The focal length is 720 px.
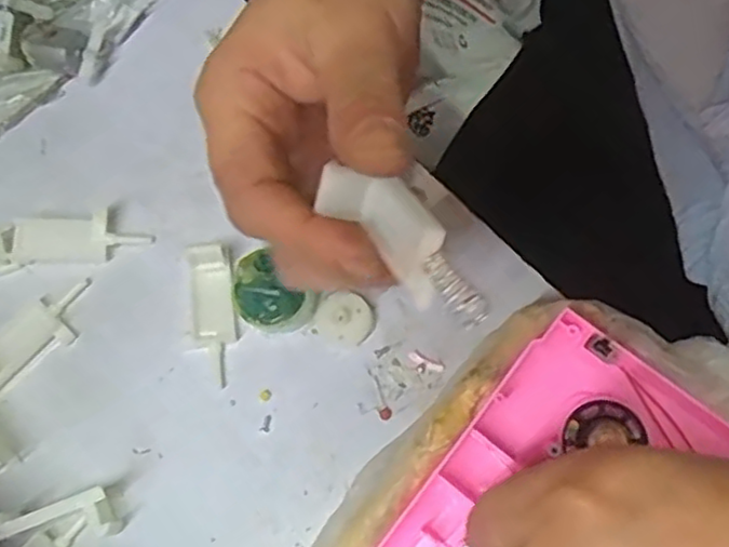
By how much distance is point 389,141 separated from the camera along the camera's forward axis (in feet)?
0.607

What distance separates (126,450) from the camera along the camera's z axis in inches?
11.69

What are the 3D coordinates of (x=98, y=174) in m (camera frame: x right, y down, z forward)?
(-0.120, -0.045, 0.335)

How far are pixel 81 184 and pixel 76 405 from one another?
0.100 meters

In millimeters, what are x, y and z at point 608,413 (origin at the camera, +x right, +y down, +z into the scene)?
(84, 48, 245)

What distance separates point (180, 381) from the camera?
0.303 m

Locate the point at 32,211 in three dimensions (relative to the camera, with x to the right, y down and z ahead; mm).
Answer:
(-148, -28, 331)

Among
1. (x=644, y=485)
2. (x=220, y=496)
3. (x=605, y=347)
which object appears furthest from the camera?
(x=220, y=496)

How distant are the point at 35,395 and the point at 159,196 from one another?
0.325 feet

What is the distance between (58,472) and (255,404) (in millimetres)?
82

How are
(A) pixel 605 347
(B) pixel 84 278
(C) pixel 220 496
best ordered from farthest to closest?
(B) pixel 84 278 → (C) pixel 220 496 → (A) pixel 605 347

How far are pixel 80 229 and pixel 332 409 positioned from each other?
135mm

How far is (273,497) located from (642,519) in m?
0.162

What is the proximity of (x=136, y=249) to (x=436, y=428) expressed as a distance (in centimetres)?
15.9

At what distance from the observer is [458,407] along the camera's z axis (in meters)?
0.247

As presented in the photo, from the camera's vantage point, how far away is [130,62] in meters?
0.351

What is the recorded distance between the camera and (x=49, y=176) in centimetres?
33.8

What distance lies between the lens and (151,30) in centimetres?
35.6

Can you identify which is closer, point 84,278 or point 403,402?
point 403,402

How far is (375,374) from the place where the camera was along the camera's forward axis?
0.971ft

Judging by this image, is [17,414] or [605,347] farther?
[17,414]

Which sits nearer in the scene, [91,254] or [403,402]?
[403,402]

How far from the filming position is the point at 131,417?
0.986 ft
